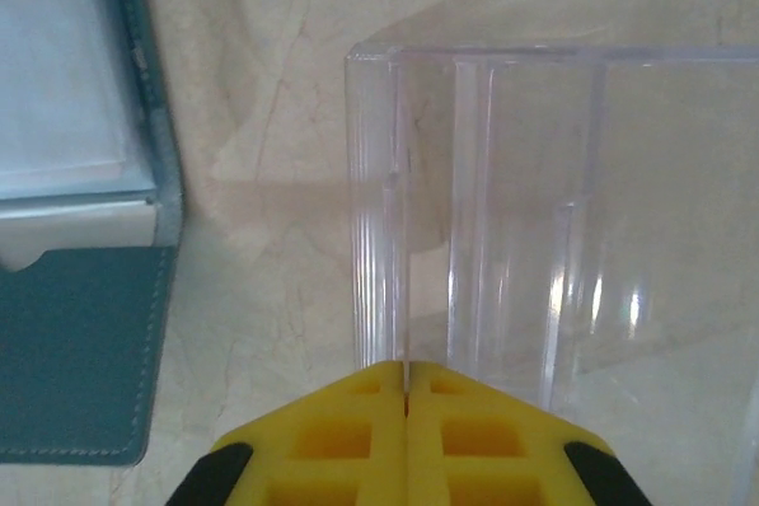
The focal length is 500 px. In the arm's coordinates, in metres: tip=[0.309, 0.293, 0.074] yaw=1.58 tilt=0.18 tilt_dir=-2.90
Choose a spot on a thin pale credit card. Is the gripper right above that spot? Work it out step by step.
Thin pale credit card: at (404, 315)
Where the gripper would land: (413, 263)
Gap right in the image ≈ -0.002 m
Gap up in the image ≈ -0.018 m
Image right, in the arm's axes = (cos(yaw), sin(yaw)) = (cos(1.58), sin(1.58)) = (-0.009, 1.000)
Image up, in the arm's axes = (-sin(yaw), cos(yaw)) = (-1.000, -0.009)
Move = gap right · image right + gap up · image up = -0.002 · (-0.009, 1.000) + (-0.018) · (-1.000, -0.009) = (0.018, -0.002) m
New position = tip + move = (0.309, 0.293) + (0.018, -0.002) = (0.327, 0.291) m
Length of the move = √(0.018² + (-0.002)²) = 0.018 m
Lined up (within 0.02 m)? 0.018 < 0.02, so yes
